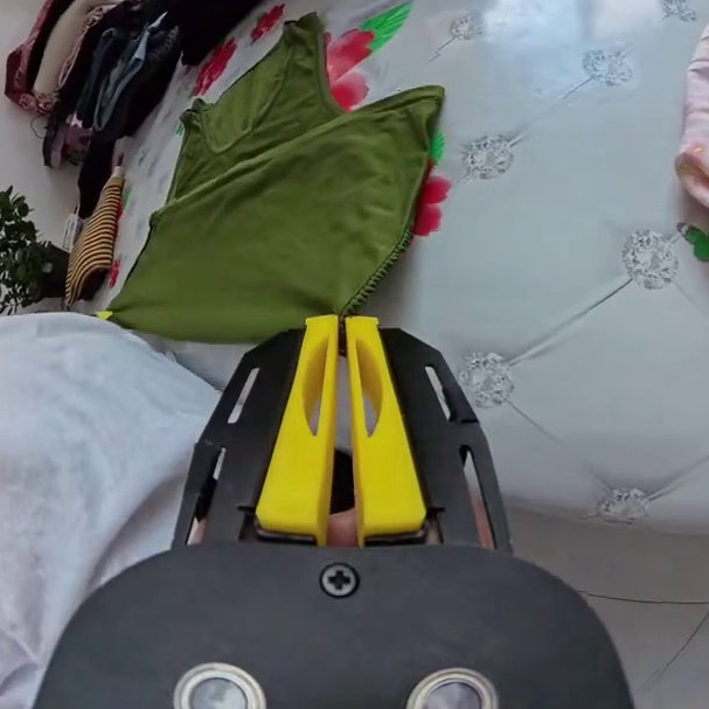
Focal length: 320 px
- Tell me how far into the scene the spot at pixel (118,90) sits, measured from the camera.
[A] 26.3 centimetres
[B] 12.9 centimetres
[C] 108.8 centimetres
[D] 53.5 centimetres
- [D] 53.5 centimetres
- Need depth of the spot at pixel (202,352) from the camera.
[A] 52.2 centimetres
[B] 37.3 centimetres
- [B] 37.3 centimetres
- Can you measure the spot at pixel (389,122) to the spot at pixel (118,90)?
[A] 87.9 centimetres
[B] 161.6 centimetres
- [A] 87.9 centimetres
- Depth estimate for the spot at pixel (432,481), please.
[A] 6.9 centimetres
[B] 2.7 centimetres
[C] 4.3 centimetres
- [A] 6.9 centimetres
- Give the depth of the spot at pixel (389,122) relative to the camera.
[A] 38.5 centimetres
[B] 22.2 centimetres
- [B] 22.2 centimetres
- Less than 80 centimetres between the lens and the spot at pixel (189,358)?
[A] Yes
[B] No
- [A] Yes
